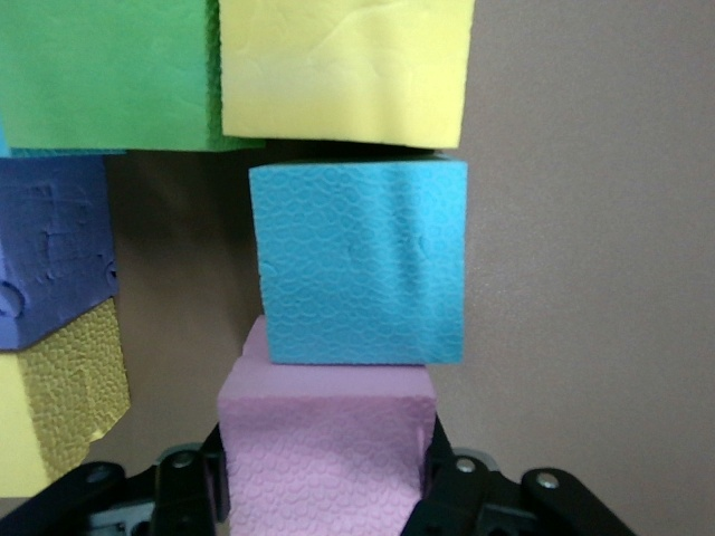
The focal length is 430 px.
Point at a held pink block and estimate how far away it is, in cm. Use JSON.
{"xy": [326, 451], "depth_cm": 12.1}
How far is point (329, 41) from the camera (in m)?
0.11
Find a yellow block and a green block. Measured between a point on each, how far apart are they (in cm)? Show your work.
Yellow block: pixel (348, 67), depth ≈ 10.8 cm
Green block: pixel (106, 74), depth ≈ 11.2 cm
Difference in the image plane ≈ 6.3 cm
Depth difference = 11.2 - 10.8 = 0.4 cm
Total distance = √(difference in the image plane² + depth difference²) = √(6.3² + 0.4²) = 6.3 cm
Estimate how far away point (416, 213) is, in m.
0.12
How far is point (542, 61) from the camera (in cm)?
15.6
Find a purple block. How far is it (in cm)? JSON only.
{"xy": [50, 264], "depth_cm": 15.0}
